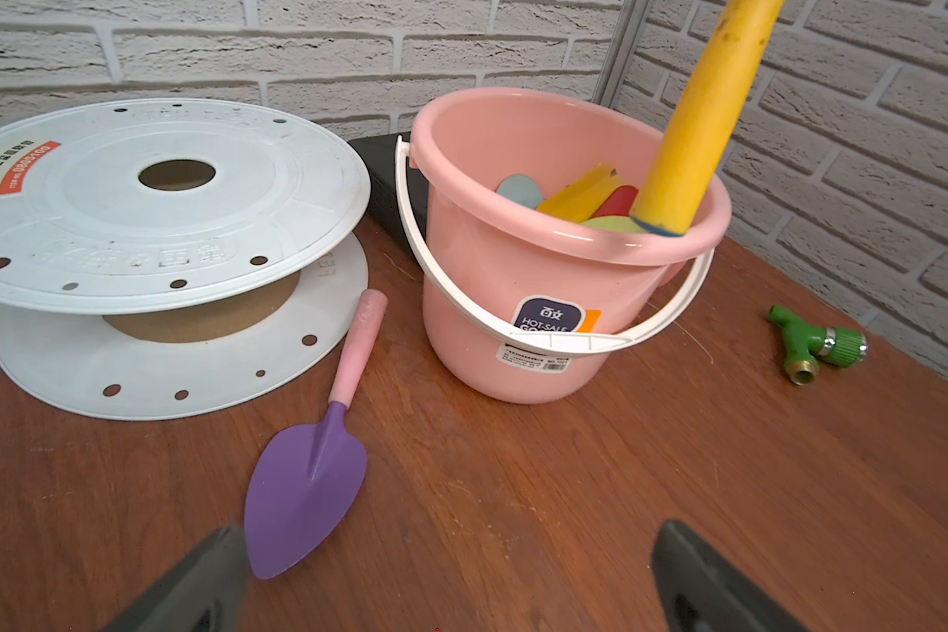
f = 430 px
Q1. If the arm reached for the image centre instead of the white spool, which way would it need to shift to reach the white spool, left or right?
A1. Left

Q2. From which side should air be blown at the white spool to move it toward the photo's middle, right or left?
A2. Left

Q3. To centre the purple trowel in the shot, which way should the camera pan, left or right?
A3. Left

